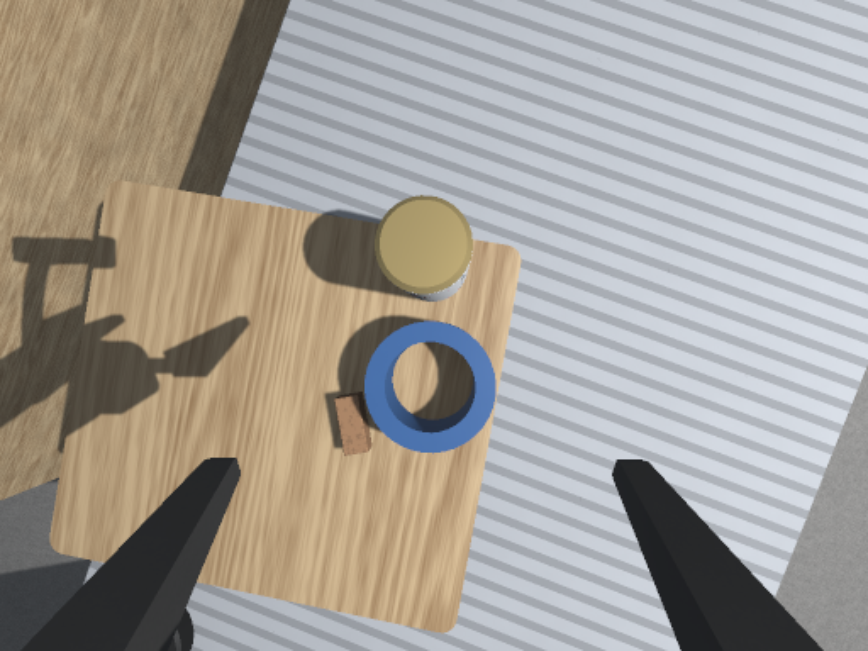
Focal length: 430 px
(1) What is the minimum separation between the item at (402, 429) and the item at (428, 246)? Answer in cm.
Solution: 2
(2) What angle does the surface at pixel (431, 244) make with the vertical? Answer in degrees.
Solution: 90
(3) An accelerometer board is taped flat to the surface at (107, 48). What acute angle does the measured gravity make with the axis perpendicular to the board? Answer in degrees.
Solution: 90
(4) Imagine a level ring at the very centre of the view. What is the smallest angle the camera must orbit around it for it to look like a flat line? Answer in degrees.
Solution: 87
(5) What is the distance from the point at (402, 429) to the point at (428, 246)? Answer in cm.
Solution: 16
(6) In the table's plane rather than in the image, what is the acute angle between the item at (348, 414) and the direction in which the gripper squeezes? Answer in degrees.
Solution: 79
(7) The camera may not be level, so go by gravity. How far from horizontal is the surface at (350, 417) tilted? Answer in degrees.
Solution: 0
